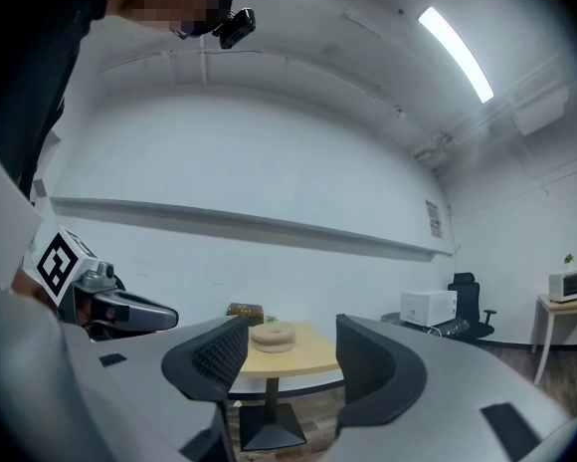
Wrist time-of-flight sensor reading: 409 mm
### i need the depth for the point at [350, 265]
around 133 cm

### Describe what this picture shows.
An open gripper with dark fingers faces a small table with a beige round object on it, in a white-walled room with an office chair, a white box and part of a person at the upper left holding another gripper-like device.

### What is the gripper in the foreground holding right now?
The gripper is open and isn't holding anything.

### Is the box at [243, 311] in front of the point at [222, 160], as seen from the camera? True or false?
true

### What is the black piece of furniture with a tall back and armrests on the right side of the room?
An office chair

### Am I right that the point at [280, 280] is closer to the camera than the point at [400, 179], or not? True or false?
true

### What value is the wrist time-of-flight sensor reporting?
The wrist time-of-flight sensor reports 409 mm.

